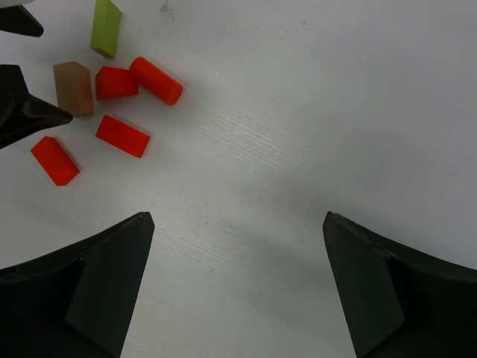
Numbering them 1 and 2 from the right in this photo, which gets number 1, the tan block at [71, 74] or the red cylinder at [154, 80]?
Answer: The red cylinder.
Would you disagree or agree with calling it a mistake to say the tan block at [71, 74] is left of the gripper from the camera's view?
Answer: Disagree.
